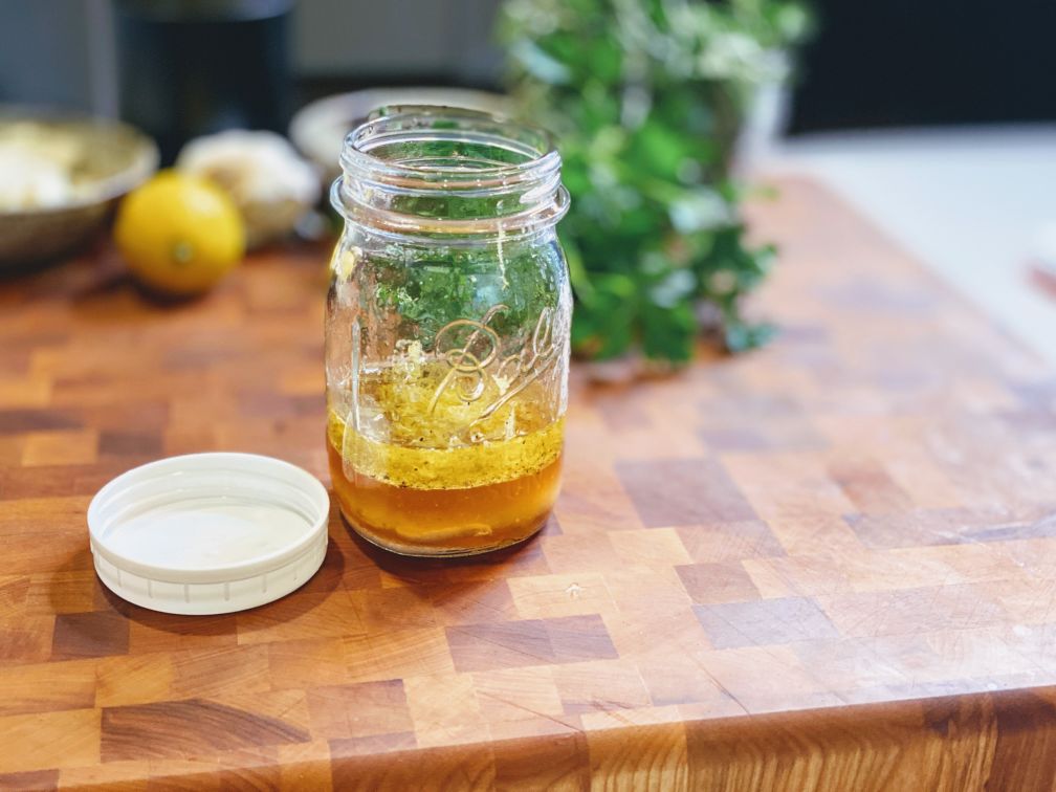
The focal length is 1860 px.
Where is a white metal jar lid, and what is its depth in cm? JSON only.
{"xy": [209, 531], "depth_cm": 60.6}
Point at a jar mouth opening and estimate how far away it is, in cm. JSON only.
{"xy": [448, 173], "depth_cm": 57.7}
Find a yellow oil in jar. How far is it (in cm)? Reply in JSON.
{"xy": [443, 460], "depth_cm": 59.3}
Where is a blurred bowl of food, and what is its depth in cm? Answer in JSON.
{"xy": [359, 105], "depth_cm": 93.0}
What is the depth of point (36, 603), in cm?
58.7
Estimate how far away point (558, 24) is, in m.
0.921
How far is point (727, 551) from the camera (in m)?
0.633
